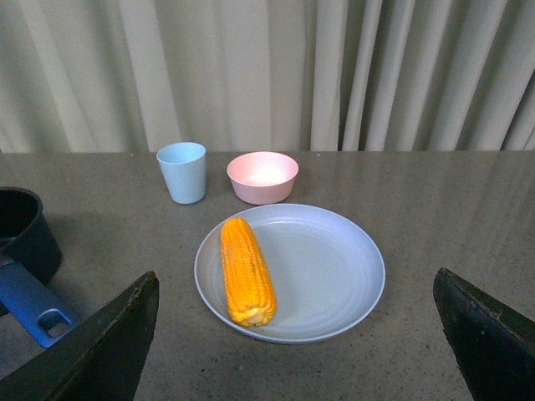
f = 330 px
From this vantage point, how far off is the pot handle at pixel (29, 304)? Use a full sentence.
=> Relative to the camera, the pot handle at pixel (29, 304) sits at a depth of 270 millimetres.
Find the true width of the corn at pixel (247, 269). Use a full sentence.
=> Side to side, the width of the corn at pixel (247, 269) is about 51 millimetres.
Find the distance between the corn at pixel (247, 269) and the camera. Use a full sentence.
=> Measured from the camera, the corn at pixel (247, 269) is 360 millimetres away.
